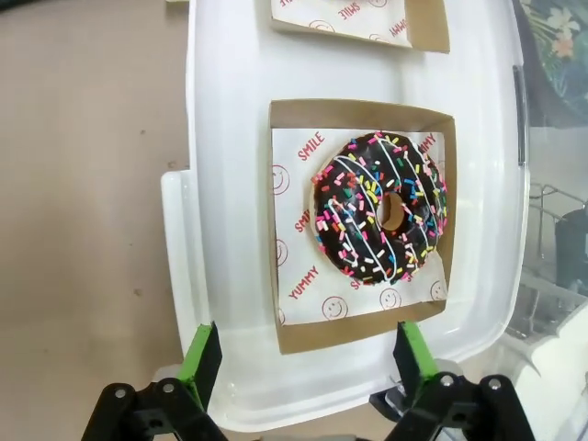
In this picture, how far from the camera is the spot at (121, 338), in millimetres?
approximately 195 millimetres
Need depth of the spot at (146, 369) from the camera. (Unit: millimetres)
approximately 203 millimetres
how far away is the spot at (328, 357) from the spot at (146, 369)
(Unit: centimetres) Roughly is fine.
approximately 13 centimetres
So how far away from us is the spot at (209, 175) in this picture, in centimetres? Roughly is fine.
approximately 19 centimetres
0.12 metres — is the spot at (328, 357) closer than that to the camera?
no
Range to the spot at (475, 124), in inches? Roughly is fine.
approximately 10 inches
